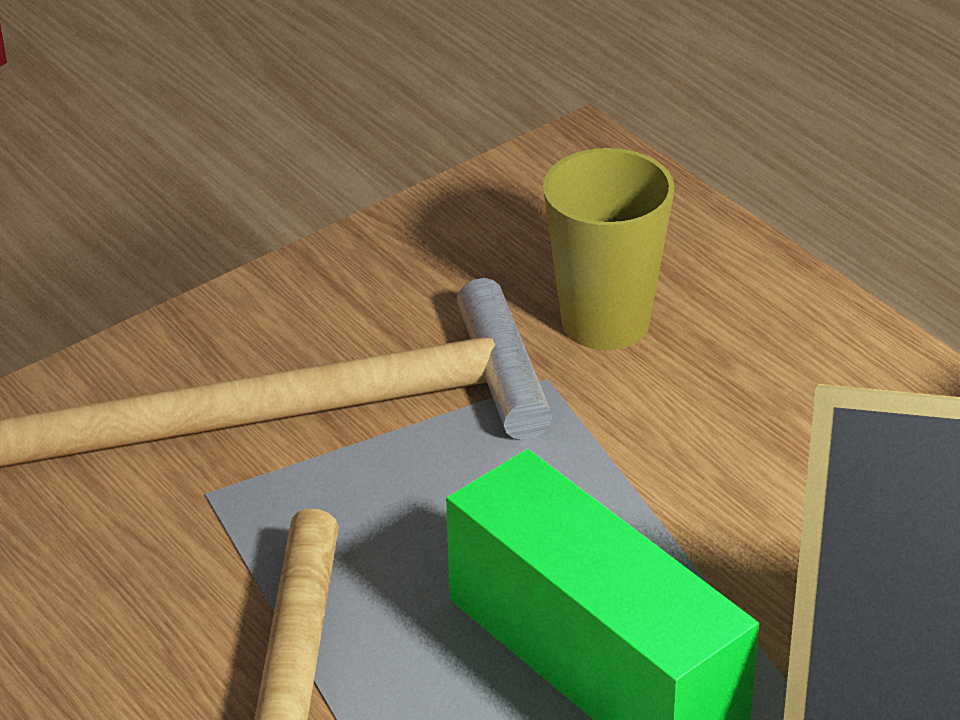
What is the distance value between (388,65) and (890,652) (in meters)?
1.774

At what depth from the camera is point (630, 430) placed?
1281 millimetres

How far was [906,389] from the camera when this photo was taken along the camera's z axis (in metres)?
1.303

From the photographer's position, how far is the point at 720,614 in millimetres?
1076

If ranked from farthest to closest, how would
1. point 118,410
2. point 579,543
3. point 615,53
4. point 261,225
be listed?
point 615,53 > point 261,225 > point 118,410 > point 579,543

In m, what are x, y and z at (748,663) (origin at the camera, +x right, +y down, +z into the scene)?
(0.123, 0.139, 1.084)

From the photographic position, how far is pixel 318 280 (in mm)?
1386

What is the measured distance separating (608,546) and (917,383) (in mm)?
278

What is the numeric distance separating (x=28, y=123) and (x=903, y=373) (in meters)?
1.559

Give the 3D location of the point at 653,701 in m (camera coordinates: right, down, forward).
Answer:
(0.079, 0.155, 1.069)

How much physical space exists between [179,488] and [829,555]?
0.376m

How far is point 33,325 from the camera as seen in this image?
2380 mm

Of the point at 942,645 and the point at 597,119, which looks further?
the point at 597,119

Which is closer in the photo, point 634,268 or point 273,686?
point 273,686

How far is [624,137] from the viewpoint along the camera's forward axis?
58.76 inches

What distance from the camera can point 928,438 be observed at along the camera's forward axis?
3.399 ft

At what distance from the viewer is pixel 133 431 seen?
1.262m
